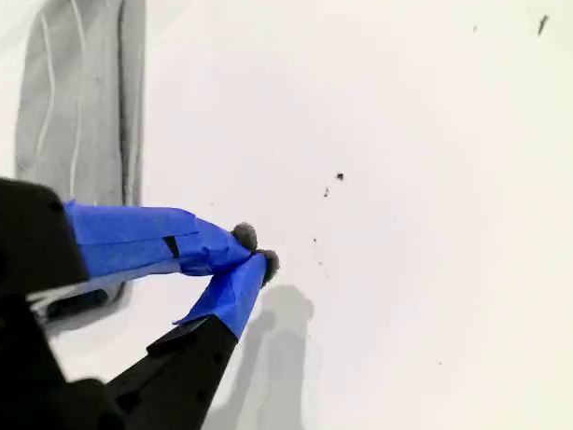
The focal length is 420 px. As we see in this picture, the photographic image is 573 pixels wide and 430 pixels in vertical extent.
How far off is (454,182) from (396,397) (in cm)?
7.5

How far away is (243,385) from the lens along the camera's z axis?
17.3 cm

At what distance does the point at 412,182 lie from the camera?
15.6 cm

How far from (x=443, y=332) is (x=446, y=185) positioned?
51 millimetres

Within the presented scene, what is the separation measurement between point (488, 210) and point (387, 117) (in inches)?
2.10

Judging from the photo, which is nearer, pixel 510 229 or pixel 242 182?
pixel 510 229

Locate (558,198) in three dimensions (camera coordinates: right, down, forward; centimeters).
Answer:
(8.4, -0.5, 13.1)

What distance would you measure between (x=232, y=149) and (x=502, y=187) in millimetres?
121

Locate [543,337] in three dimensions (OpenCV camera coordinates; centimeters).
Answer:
(7.6, 3.6, 12.4)

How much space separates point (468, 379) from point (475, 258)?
0.038 metres

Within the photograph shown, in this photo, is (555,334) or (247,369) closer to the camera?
(555,334)

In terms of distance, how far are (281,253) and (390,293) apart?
0.165 ft

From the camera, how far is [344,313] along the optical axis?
0.155 m

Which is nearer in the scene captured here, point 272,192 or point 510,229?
point 510,229

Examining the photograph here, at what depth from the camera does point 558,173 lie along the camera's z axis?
132 millimetres

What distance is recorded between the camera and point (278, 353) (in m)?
0.167

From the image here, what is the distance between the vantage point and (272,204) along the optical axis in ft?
0.615

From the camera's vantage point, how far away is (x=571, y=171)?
130 mm

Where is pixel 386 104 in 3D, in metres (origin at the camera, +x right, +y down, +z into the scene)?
(0.040, -0.044, 0.168)

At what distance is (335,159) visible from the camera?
176mm

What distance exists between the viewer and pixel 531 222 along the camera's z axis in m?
0.133
